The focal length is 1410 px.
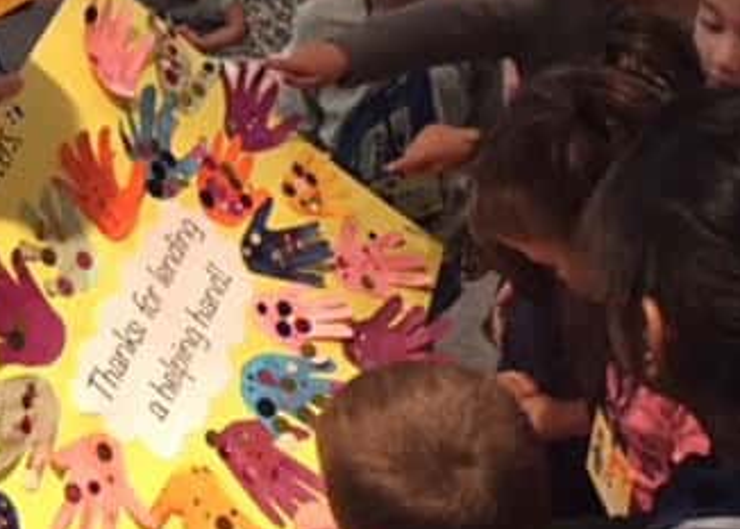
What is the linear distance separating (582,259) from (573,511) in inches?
19.0

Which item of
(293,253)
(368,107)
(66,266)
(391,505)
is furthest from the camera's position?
(368,107)

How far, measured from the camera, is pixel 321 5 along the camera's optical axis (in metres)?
1.95

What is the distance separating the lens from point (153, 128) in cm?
138

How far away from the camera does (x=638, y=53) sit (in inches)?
59.0

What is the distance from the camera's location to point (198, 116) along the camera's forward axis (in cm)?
144

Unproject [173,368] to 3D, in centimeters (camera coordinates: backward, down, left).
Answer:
(-127, 9, 18)

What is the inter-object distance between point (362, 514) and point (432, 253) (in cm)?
52

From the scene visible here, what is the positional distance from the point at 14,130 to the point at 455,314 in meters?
1.08

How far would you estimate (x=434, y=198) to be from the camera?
6.00 feet

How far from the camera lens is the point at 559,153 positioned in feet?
4.22

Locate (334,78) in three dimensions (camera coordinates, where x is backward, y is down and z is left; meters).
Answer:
(-1.71, -0.22, 0.04)

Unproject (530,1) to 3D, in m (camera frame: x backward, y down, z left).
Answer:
(-1.81, -0.33, -0.20)

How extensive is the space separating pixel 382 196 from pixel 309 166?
30 cm

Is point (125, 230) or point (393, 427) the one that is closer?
point (393, 427)

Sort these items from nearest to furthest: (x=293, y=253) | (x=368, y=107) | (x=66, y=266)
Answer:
(x=66, y=266) → (x=293, y=253) → (x=368, y=107)

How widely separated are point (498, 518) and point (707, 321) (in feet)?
0.79

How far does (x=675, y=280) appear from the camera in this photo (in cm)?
91

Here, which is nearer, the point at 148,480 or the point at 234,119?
the point at 148,480

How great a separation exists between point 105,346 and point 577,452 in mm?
571

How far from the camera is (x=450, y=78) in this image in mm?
1876

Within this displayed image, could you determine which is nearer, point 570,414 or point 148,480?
point 148,480

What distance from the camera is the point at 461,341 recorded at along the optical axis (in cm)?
215
